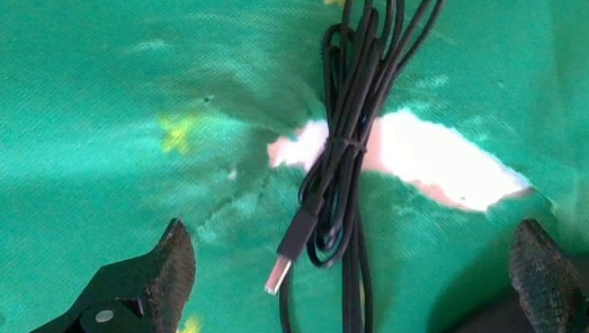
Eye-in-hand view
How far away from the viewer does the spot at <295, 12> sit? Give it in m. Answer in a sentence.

The camera's distance to the spot at <295, 12> comes out to 0.215 metres.

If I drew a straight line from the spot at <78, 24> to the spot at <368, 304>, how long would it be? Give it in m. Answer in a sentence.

The segment joining the spot at <78, 24> and the spot at <368, 304> has a length of 0.170 metres.

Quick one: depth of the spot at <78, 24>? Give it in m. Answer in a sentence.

In this image, the depth of the spot at <78, 24> is roughly 0.213 metres.

